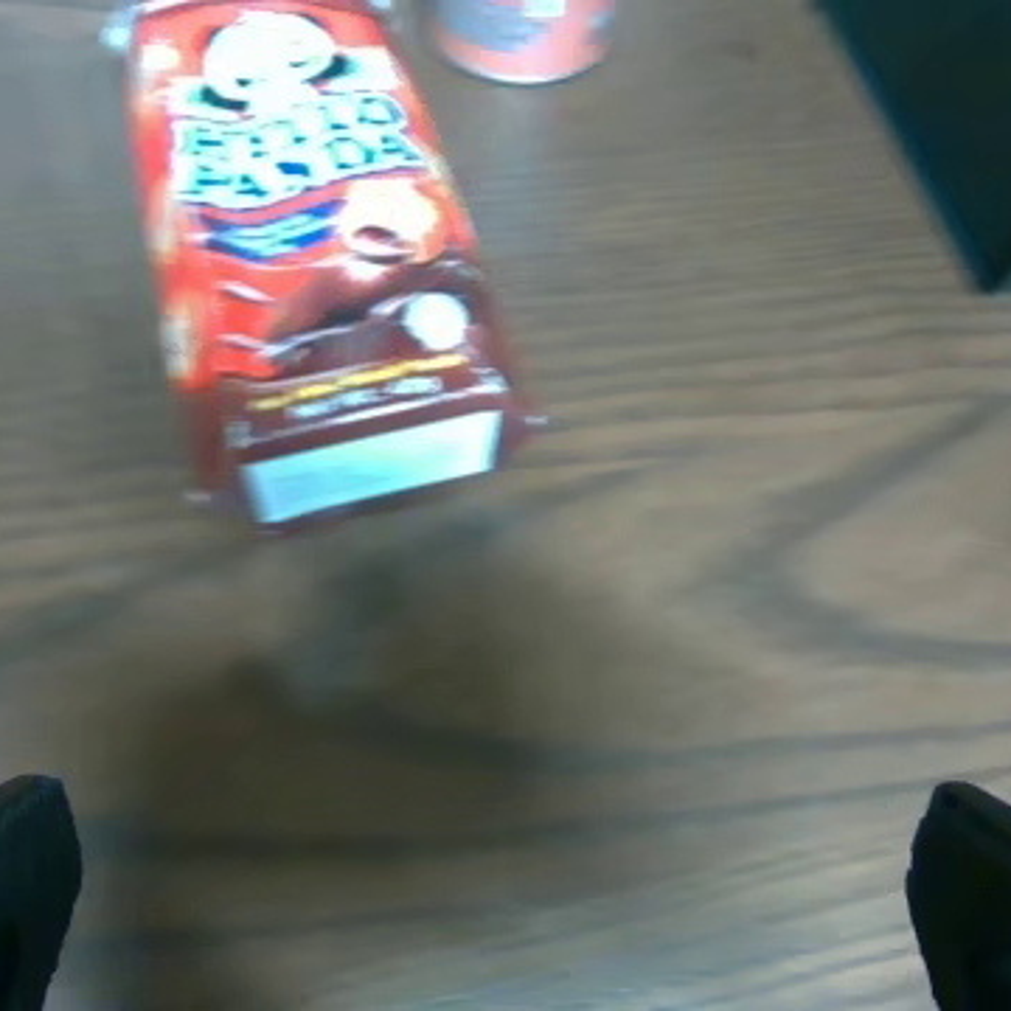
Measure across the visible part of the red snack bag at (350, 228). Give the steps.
Real size ≈ 7.4 cm
Edges: (158, 281), (459, 199)
Apparent size = √((459 - 158)² + (281 - 199)²) = 312 px
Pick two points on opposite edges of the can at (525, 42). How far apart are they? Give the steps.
Real size ≈ 5.5 cm
Edges: (436, 42), (608, 42)
Apparent size = 608 - 436 = 172 px
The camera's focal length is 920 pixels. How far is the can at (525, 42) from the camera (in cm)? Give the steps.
Depth = focal length × real size / apparent size = 920 × 5.5 / 172 = 29.4 cm
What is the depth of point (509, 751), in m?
0.206
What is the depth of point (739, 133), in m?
0.293
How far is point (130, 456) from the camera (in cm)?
22.5
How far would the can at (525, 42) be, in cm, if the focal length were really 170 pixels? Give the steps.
Depth = focal length × real size / apparent size = 170 × 5.5 / 172 = 5.4 cm
